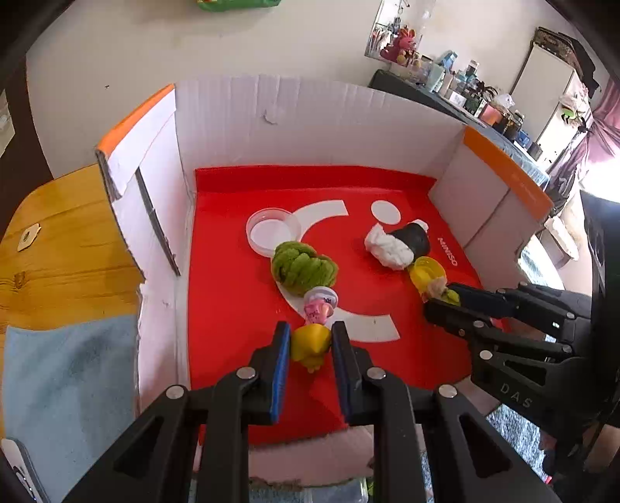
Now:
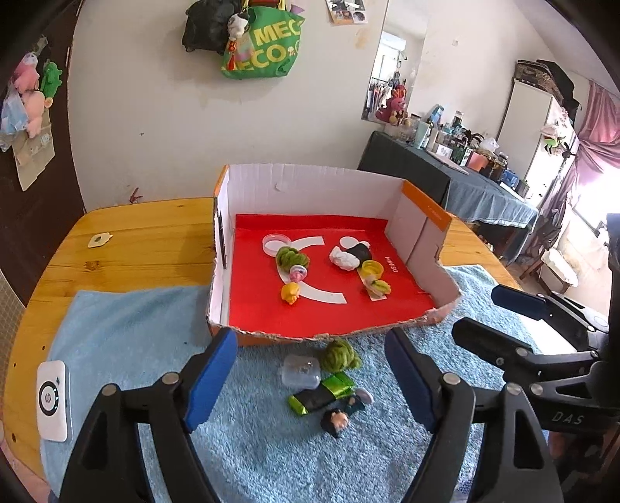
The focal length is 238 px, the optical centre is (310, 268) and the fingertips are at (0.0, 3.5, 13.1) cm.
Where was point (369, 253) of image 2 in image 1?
[427, 241]
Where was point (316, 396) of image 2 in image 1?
out of view
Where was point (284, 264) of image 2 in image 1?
[290, 281]
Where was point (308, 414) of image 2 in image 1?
out of view
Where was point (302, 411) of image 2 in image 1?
out of view
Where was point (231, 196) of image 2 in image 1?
[184, 135]
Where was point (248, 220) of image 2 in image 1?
[218, 178]
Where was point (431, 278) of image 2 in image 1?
[506, 281]
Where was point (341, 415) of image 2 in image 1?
out of view
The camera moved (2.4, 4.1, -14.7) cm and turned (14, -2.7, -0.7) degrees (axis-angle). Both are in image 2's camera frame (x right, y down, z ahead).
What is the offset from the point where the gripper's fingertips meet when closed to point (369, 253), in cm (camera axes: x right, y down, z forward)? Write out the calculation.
In image 1: (427, 241)
Lens distortion: small
With the camera's turn undone = (427, 241) rotated by (-14, 2.7, 0.7) degrees = (442, 301)
Parallax in x = 442 − 369 = 73 px
Pixels from centre = 442 − 310 = 132 px
Depth = (focal length × move right − pixels from centre × move ahead) ÷ parallax = (238 × 2.4 − 132 × (-14.7)) ÷ 73 = (571.2 − (-1940.4)) ÷ 73 = 2511.6 ÷ 73 = 34.4 cm
Right of the camera ≈ 8.7 cm
Down from the camera ≈ -2.2 cm
Offset = (right, down, depth) − fingertips = (8.7, -2.2, 34.4) − (0.0, 3.5, 13.1) = (8.7, -5.7, 21.3) cm
Would closing now pinch that exact spot? no
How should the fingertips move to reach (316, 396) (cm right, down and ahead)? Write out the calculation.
In image 1: out of view, so can't triangulate
Depth by eye ≈ 18.8 cm
Right of the camera ≈ 0.5 cm
Down from the camera ≈ 11.2 cm
Offset = (right, down, depth) − fingertips = (0.5, 11.2, 18.8) − (0.0, 3.5, 13.1) = (0.5, 7.7, 5.7) cm
Would closing now pinch that exact spot? no
